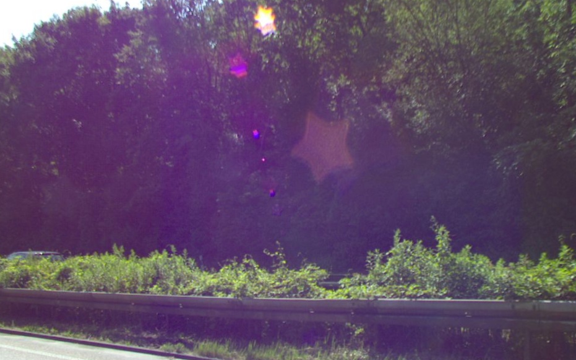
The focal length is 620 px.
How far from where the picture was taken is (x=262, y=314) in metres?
8.60

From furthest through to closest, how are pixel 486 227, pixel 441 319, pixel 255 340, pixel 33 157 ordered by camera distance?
pixel 33 157 → pixel 486 227 → pixel 255 340 → pixel 441 319

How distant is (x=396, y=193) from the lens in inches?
1069

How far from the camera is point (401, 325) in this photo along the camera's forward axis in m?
7.78

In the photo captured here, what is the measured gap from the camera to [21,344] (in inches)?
424

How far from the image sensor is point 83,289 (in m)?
12.1

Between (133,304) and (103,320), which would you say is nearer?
(133,304)

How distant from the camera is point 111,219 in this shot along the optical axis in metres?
41.4

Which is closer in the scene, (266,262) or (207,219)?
(266,262)

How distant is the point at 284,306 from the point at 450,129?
59.9 ft

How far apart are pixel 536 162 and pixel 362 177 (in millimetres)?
7793

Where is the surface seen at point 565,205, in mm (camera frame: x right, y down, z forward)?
(10143, 919, 22692)

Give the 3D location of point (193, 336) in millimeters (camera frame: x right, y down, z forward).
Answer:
(-1523, 2451, 9755)

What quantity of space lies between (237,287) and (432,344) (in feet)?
12.0

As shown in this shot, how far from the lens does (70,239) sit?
145 ft

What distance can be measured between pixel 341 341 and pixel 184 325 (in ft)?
11.8

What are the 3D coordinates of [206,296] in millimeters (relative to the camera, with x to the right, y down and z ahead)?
(-1314, 1827, 9785)

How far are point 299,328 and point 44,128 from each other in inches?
1568

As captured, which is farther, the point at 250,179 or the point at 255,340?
the point at 250,179

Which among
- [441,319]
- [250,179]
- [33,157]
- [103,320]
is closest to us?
[441,319]

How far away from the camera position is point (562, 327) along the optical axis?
6.28m

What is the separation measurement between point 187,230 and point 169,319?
83.0ft

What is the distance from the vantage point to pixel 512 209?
23.4 m
